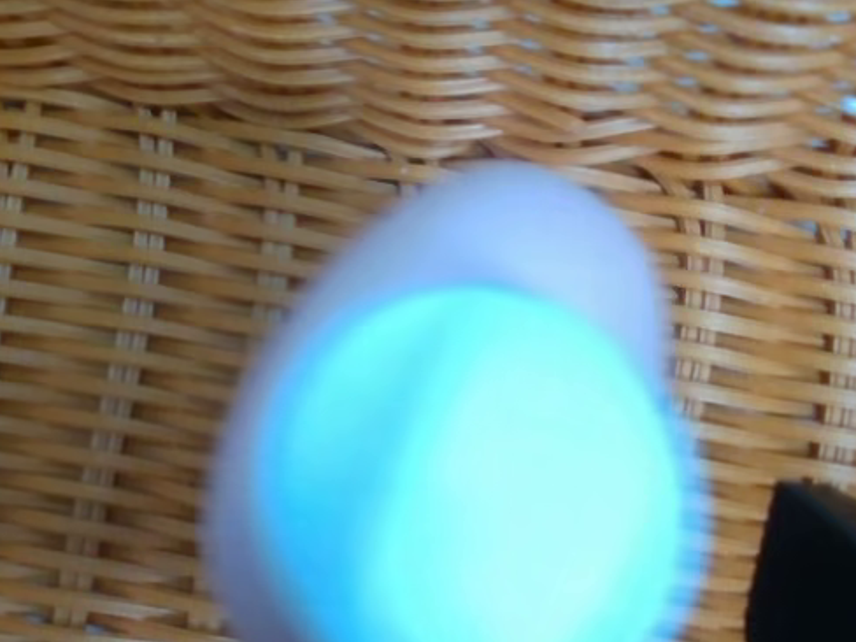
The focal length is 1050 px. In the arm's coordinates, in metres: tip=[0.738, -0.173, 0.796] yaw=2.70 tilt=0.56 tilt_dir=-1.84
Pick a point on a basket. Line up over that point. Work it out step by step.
Basket: at (71, 121)
Where the gripper would land: (368, 542)
Error right in the picture ~ -0.051 m
Error up in the picture ~ 0.073 m
Picture right, in the arm's axes = (cos(yaw), sin(yaw)) = (cos(2.70), sin(2.70)) = (-0.904, 0.427)
Picture up, in the arm's axes = (-sin(yaw), cos(yaw)) = (-0.427, -0.904)
Move = error right * picture right + error up * picture up = -0.051 * (-0.904, 0.427) + 0.073 * (-0.427, -0.904) = (0.015, -0.088) m
Target = tip + move = (0.738, -0.173) + (0.015, -0.088) = (0.753, -0.261) m
Distance to move = sqrt(0.015**2 + (-0.088)**2) = 0.089 m
Lined up before the move (within 0.02 m)? 0.089 >= 0.02, so no
